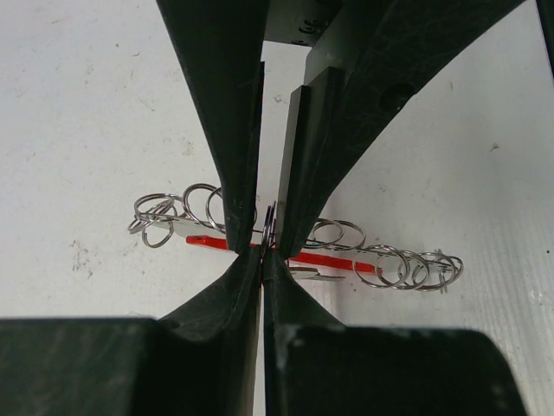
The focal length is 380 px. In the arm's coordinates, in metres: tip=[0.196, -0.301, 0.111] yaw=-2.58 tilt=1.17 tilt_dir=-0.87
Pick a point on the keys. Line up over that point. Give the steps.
Keys: at (317, 275)
Spot straight below the gripper: (319, 278)
Offset right in the image ≈ -0.001 m
Offset up in the image ≈ 0.002 m
Image right, in the arm's axes = (cos(yaw), sin(yaw)) = (cos(-2.58), sin(-2.58)) = (-0.846, -0.533)
Image up, in the arm's axes = (-sin(yaw), cos(yaw)) = (0.533, -0.846)
Move = offset right * image right + offset up * image up = -0.001 * (-0.846, -0.533) + 0.002 * (0.533, -0.846) = (0.002, -0.001) m
Target = tip + move = (0.196, -0.301) + (0.002, -0.001) = (0.198, -0.302) m
Length of the move = sqrt(0.002^2 + (-0.001)^2) = 0.002 m
Lined up before moving (within 0.02 m)? 0.002 < 0.02, so yes
